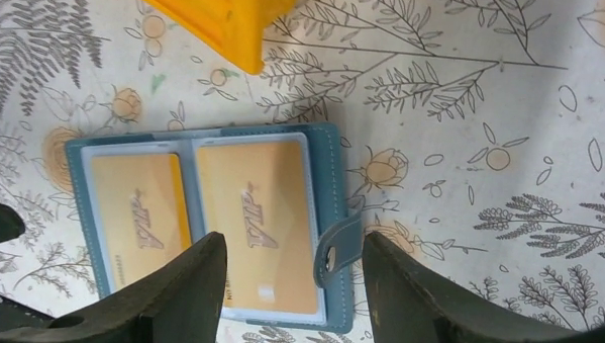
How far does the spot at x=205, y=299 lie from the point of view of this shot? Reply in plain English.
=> 11.0 cm from the camera.
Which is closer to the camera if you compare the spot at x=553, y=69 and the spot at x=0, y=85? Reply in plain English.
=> The nearer one is the spot at x=553, y=69.
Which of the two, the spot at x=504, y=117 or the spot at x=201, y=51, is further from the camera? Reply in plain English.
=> My answer is the spot at x=201, y=51.
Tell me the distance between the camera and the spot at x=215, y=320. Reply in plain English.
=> Estimated at 12.4 cm.
